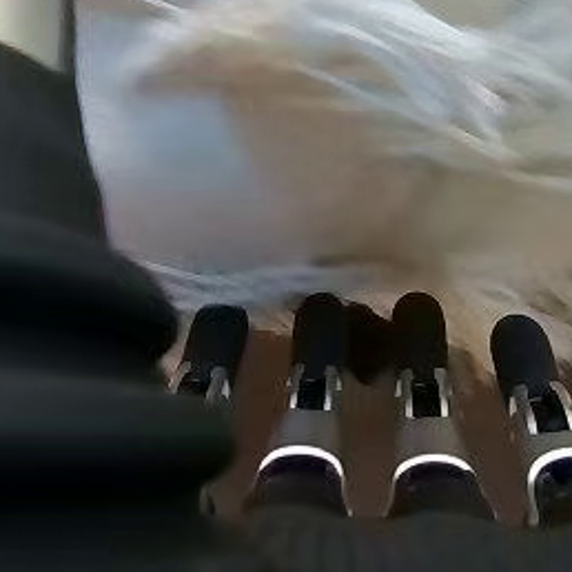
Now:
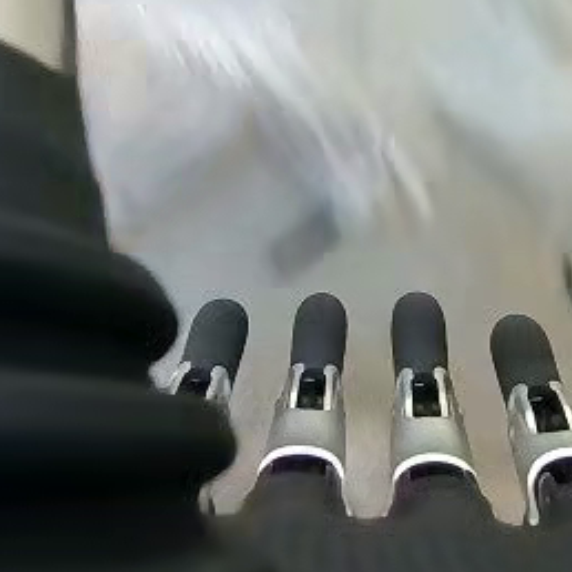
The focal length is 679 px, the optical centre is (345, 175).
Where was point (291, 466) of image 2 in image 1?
on the gripper
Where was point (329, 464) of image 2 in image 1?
on the gripper
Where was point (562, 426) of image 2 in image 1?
on the gripper
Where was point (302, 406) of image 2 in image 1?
on the gripper
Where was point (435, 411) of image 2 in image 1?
on the gripper
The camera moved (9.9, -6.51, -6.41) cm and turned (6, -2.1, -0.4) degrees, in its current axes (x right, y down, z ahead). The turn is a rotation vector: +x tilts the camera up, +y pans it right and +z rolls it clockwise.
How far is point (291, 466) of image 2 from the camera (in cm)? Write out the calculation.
Match in image 1: it moves with the camera, so can't triangulate
Depth ≈ 12.0 cm
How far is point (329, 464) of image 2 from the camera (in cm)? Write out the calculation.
Match in image 1: it moves with the camera, so can't triangulate
Depth ≈ 12.3 cm
